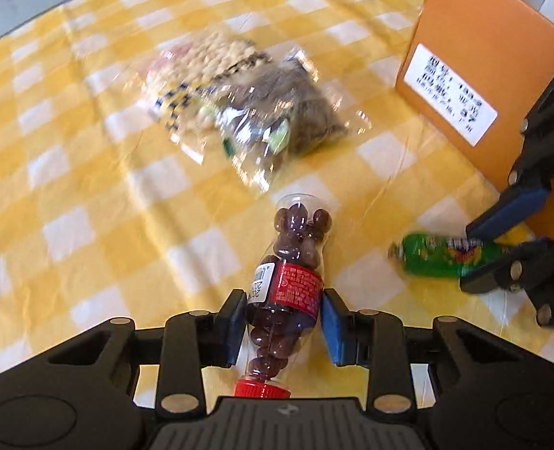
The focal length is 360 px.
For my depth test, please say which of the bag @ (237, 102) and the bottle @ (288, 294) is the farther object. the bag
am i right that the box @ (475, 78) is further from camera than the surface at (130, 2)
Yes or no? no
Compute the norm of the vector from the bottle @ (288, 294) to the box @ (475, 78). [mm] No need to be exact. 162 millimeters
